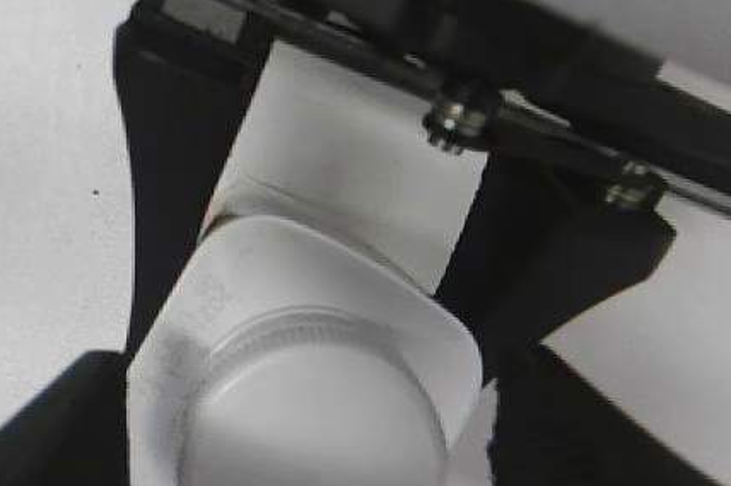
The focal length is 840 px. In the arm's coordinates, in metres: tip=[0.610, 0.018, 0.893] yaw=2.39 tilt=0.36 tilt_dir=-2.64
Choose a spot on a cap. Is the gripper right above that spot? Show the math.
Cap: at (313, 456)
Going straight down, the gripper lands at: (316, 414)
Gap right in the picture ~ -0.001 m
Gap up in the picture ~ -0.001 m
Picture right, in the arm's axes = (cos(yaw), sin(yaw)) = (cos(2.39), sin(2.39)) = (-0.731, 0.683)
Picture up, in the arm's axes = (-sin(yaw), cos(yaw)) = (-0.683, -0.731)
Move = gap right * picture right + gap up * picture up = -0.001 * (-0.731, 0.683) + (-0.001) * (-0.683, -0.731) = (0.001, 0.000) m
Goal = tip + move = (0.610, 0.018) + (0.001, 0.000) = (0.611, 0.018) m
Distance to move = sqrt(0.001**2 + 0.000**2) = 0.001 m
Lined up (within 0.02 m)? 0.001 < 0.02, so yes
